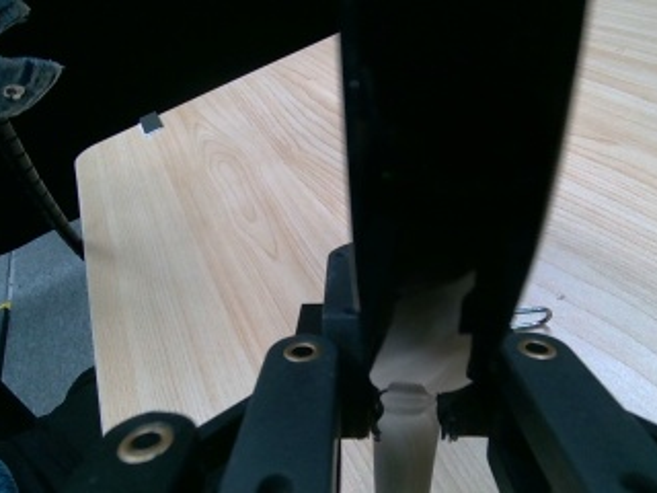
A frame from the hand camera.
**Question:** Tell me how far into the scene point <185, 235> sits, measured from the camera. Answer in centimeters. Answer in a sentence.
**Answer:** Point <185, 235> sits 34.1 cm from the camera.

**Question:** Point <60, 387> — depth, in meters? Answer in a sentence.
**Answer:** From the viewpoint of this photo, point <60, 387> is 1.212 m away.

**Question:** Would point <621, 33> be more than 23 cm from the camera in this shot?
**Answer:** Yep

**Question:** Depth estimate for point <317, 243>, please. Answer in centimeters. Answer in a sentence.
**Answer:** The range from the camera to point <317, 243> is 29.4 cm.

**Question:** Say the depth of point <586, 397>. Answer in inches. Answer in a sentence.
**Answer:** The estimated depth of point <586, 397> from the camera is 2.3 in.

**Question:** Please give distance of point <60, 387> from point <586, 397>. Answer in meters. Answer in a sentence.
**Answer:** distance from point <60, 387> to point <586, 397> is roughly 1.412 m

